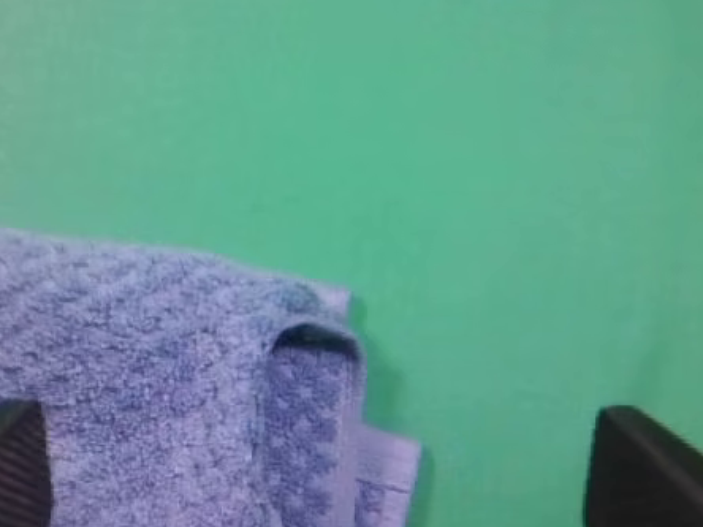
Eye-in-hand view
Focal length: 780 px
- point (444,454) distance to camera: 224 millimetres.
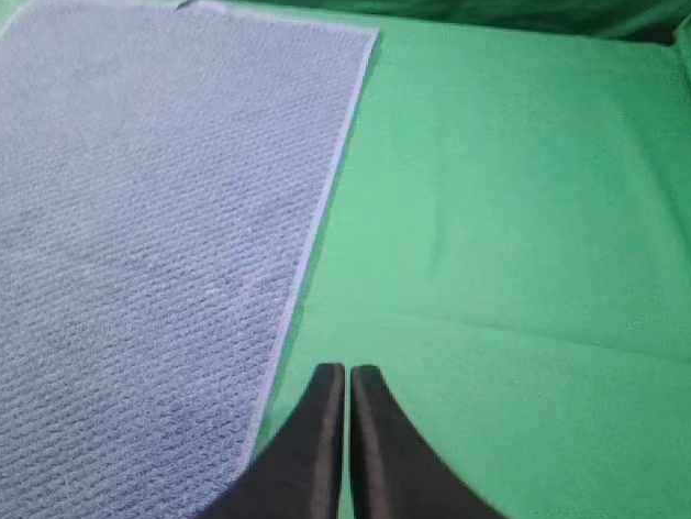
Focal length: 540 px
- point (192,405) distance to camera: 368 millimetres.
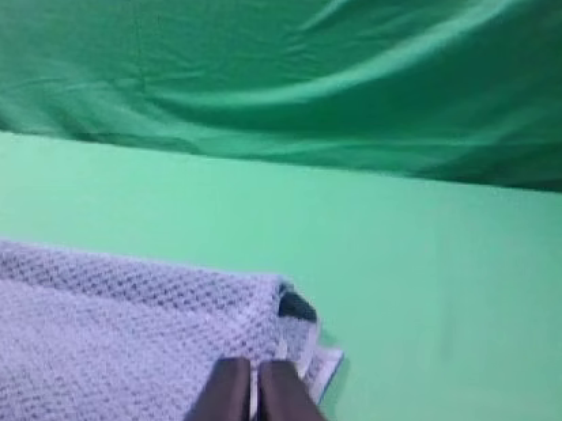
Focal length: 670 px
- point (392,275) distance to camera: 533 millimetres.
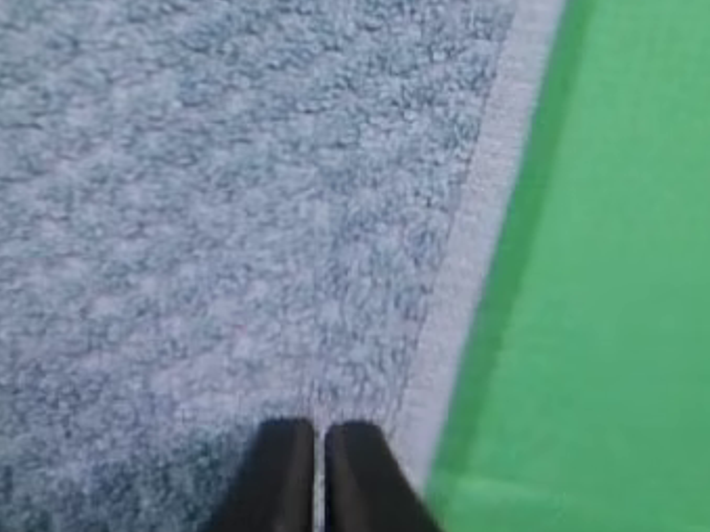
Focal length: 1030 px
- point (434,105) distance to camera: 159 millimetres.
